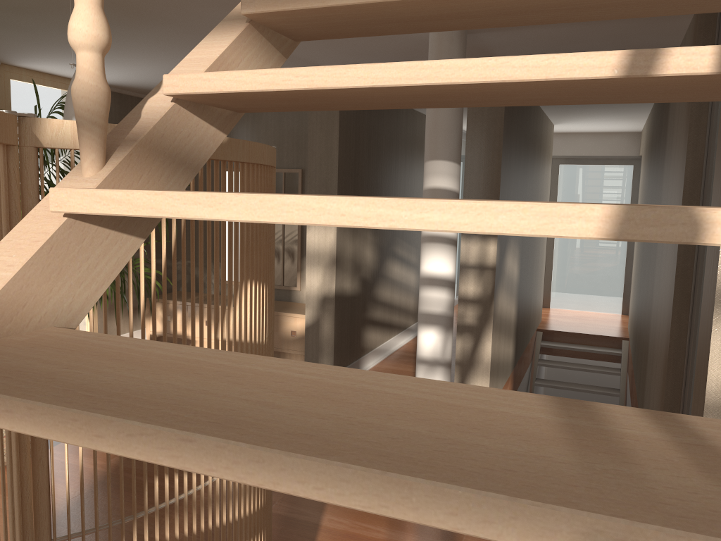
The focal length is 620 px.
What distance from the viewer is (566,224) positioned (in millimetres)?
536

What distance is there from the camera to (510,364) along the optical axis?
17.7 ft

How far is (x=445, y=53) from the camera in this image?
3268 millimetres

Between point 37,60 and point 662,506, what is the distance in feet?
16.6

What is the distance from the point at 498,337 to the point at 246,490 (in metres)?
3.30

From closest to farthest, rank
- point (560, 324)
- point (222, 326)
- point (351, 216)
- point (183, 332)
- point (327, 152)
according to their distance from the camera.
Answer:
point (351, 216)
point (183, 332)
point (222, 326)
point (327, 152)
point (560, 324)

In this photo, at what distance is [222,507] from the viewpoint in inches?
58.5

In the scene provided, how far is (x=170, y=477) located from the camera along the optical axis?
3.32m

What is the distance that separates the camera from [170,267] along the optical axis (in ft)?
21.5

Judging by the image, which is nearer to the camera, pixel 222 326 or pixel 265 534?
pixel 222 326

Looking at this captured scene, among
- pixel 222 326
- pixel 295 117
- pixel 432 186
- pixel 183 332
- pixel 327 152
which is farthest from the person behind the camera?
pixel 295 117

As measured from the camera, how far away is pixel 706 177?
2.72 m

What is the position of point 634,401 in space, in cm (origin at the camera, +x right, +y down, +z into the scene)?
(225, 108, 513)

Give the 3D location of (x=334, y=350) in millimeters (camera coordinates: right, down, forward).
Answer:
(-199, 618, 4828)

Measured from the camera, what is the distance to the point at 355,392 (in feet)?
1.81

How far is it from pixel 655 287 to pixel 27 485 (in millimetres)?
3722

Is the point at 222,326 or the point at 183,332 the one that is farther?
the point at 222,326

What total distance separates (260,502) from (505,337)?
11.7ft

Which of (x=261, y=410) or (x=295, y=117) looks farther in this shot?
(x=295, y=117)

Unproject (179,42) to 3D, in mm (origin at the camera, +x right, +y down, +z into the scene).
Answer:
(-1100, -1382, 3788)

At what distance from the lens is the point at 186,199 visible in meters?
0.68

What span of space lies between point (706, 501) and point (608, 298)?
8.67m

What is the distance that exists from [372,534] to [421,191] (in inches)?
175
